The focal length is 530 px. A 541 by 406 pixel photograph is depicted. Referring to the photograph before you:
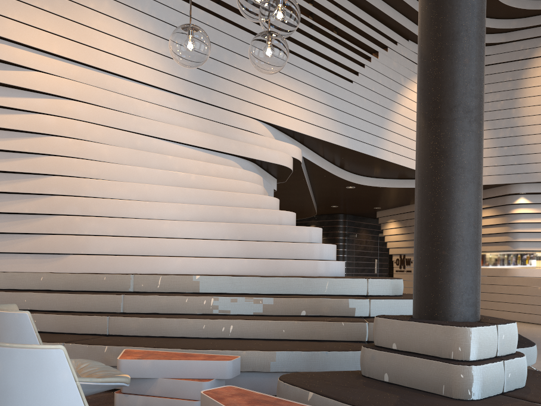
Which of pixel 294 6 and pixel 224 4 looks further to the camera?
pixel 224 4

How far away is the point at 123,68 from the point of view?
549 centimetres

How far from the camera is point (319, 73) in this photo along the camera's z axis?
792 cm

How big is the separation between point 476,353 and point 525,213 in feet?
29.0

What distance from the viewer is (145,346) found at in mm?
3930

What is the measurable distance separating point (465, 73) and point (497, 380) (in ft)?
5.44

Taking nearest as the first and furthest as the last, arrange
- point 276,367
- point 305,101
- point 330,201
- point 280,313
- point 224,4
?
point 276,367
point 280,313
point 224,4
point 305,101
point 330,201

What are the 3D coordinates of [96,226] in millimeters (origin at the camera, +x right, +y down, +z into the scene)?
(-1629, 226, 4957)

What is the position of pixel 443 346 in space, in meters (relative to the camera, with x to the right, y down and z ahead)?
(0.89, 0.73, 2.61)

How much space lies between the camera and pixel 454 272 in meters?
2.85

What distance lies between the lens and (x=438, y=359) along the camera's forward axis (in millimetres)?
2631

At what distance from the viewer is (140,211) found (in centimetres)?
515

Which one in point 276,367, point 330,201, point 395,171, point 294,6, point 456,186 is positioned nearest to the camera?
point 294,6

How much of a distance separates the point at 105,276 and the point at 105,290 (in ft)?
0.41

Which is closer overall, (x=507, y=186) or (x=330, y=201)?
(x=507, y=186)

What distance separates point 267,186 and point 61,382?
5.82 meters

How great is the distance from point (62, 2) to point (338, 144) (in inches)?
171

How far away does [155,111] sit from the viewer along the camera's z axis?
5736mm

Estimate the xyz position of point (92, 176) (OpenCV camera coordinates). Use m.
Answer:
(-1.69, -0.24, 5.07)

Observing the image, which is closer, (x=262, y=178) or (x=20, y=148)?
(x=20, y=148)

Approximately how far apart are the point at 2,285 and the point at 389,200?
31.8ft

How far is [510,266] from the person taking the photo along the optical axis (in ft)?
36.5

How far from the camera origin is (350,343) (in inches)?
168
